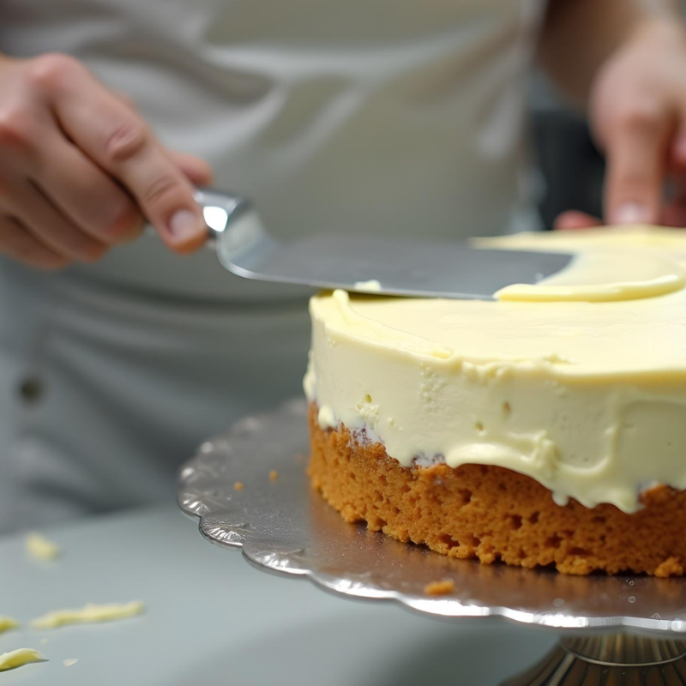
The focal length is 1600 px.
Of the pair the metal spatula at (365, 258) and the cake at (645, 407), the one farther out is the metal spatula.
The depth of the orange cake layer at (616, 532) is 0.54 m.
